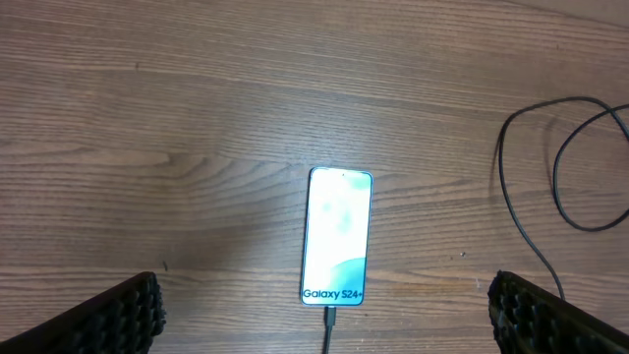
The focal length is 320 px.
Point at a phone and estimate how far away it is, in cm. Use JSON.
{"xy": [341, 187], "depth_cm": 37.4}
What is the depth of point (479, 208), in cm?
42.4
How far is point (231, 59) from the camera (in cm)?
36.3
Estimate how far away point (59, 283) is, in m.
0.318
